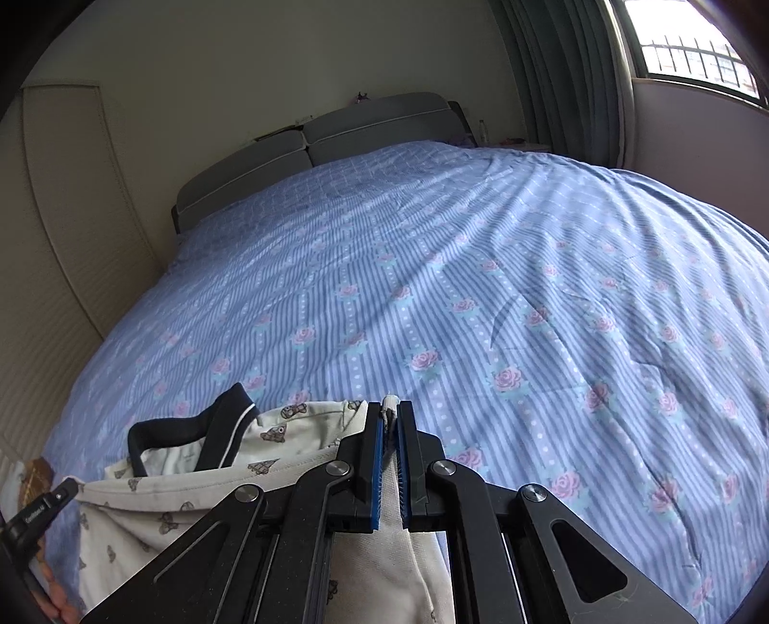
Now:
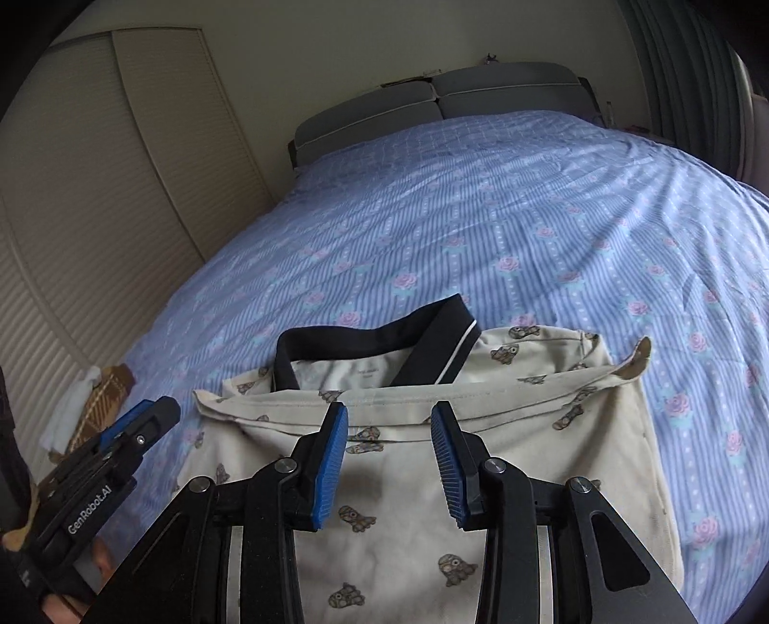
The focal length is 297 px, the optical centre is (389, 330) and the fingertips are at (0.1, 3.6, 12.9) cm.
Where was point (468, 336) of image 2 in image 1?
[241, 422]
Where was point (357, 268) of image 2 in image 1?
[192, 355]
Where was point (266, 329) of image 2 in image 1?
[131, 420]
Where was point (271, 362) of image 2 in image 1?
[130, 452]
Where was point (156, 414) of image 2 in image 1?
[48, 501]
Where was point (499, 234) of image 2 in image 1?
[303, 303]
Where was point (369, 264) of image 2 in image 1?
[200, 351]
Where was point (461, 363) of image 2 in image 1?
[237, 447]
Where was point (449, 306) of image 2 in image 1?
[229, 395]
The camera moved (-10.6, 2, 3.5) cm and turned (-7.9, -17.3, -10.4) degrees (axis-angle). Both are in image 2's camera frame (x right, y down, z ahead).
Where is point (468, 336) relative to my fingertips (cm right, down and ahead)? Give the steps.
In image 1: (241, 422)
Lens distortion: too large to triangulate
Depth by eye ≈ 18.8 cm
Right of the camera = (x − centre x) × depth / focal length = (468 − 389) × 18.8 / 297 = 5.0 cm
Down from the camera = (y − centre y) × depth / focal length = (336 − 330) × 18.8 / 297 = 0.4 cm
From the fingertips = (right, down, depth) − fingertips = (5.0, 0.4, 18.8) − (0.1, 3.6, 12.9) = (4.9, -3.2, 5.9) cm
If I closed now, would that point be between the fingertips? no
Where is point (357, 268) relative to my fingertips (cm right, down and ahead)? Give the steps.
In image 1: (192, 355)
Lens distortion: too large to triangulate
Depth by eye ≈ 33.5 cm
Right of the camera = (x − centre x) × depth / focal length = (357 − 389) × 33.5 / 297 = -3.6 cm
Down from the camera = (y − centre y) × depth / focal length = (268 − 330) × 33.5 / 297 = -7.0 cm
From the fingertips = (right, down, depth) − fingertips = (-3.6, -7.0, 33.5) − (0.1, 3.6, 12.9) = (-3.7, -10.6, 20.6) cm
If I closed now, would that point be between the fingertips? no
